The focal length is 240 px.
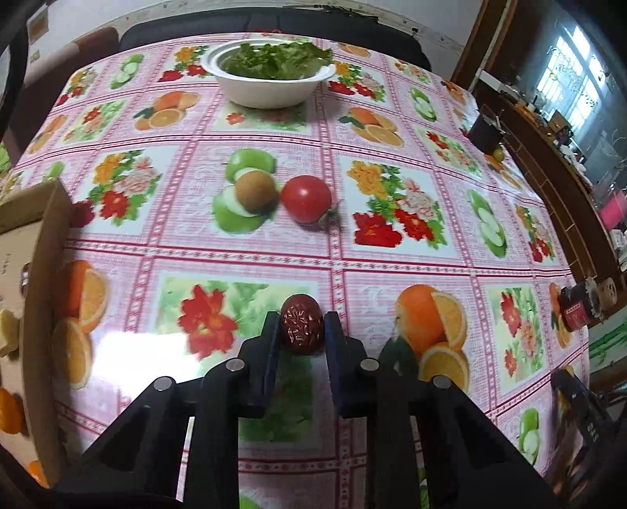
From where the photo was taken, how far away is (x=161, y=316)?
0.118 meters

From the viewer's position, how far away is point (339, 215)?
0.170 m

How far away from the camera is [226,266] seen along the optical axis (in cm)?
14.0

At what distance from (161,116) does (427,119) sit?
371 mm

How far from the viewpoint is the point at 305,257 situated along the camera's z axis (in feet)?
0.493

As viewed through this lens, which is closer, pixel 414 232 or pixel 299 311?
pixel 299 311

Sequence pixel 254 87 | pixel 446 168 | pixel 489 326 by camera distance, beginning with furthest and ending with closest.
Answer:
pixel 446 168 → pixel 254 87 → pixel 489 326

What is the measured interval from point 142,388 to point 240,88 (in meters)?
0.249

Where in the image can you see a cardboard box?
(43, 274)

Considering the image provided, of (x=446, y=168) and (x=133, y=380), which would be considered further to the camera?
(x=446, y=168)

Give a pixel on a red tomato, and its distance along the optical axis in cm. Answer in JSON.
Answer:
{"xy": [307, 198], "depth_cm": 14.3}

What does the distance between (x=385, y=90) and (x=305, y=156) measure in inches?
9.27

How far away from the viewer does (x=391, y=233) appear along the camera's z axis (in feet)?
0.559

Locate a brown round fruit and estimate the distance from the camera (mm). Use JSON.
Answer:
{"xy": [257, 191], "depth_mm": 149}

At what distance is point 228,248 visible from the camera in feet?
0.476

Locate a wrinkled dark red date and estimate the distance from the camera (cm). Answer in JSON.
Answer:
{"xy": [302, 325], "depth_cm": 10.9}

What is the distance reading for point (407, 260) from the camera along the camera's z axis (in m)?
0.161

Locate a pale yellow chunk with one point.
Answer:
(8, 333)

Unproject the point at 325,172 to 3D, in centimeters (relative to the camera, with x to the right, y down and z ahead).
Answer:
(2.0, -6.9, 19.0)

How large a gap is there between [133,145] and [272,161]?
5.80 inches

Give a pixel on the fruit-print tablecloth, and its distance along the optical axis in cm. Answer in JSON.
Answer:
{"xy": [392, 274], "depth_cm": 15.4}

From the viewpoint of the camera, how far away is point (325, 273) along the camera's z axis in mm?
147

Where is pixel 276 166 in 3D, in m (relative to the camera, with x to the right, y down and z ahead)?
(-0.020, -0.073, 0.185)
